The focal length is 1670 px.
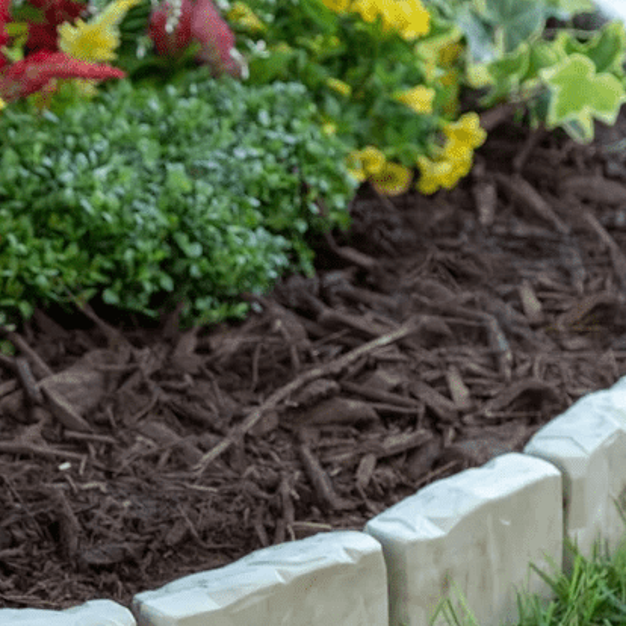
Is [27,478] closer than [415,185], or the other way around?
[27,478]

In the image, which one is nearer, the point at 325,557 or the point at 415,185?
the point at 325,557

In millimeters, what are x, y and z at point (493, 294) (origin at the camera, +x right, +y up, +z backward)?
(293, 30, -2751)

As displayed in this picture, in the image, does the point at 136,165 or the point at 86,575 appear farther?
the point at 136,165

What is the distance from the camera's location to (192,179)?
8.30 feet

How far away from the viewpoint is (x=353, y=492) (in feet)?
7.40

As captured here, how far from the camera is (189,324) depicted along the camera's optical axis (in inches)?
100

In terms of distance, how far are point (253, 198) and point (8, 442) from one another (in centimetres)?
57

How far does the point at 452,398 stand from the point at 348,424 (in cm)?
17

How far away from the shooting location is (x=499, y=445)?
7.70 ft

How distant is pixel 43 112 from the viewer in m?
2.55

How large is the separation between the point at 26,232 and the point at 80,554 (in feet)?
1.85

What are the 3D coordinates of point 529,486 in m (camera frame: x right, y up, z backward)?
(0.28, -0.22, -2.18)

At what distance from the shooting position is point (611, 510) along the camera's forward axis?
2.34 meters

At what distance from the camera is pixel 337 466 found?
2289mm

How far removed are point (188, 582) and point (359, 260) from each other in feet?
3.11

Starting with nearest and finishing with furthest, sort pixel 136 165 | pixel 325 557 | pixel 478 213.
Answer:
1. pixel 325 557
2. pixel 136 165
3. pixel 478 213

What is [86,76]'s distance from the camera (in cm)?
242

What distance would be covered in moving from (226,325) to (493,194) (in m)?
0.68

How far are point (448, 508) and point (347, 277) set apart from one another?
70cm

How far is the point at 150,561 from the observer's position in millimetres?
2070

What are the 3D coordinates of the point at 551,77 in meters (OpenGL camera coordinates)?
(0.43, 0.42, -3.06)

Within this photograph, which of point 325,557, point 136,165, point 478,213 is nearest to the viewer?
point 325,557
